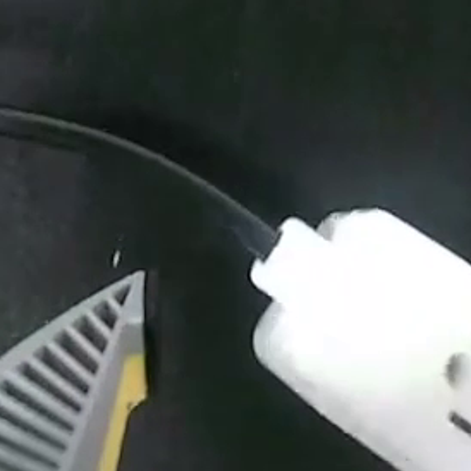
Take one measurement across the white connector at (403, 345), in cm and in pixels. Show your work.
Real span ≈ 3.1 cm
Edges: (343, 430), (465, 261)
Span in pixels = sqrt((465 - 343)^2 + (430 - 261)^2) = 208 px
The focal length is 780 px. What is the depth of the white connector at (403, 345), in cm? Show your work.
Distance = focal length * real span / span in pixels = 780 * 3.1 / 208 = 11.6 cm
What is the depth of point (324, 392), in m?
0.115
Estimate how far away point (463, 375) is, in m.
0.112
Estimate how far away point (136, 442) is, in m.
0.135
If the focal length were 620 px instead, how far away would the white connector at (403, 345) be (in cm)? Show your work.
Distance = focal length * real span / span in pixels = 620 * 3.1 / 208 = 9.2 cm
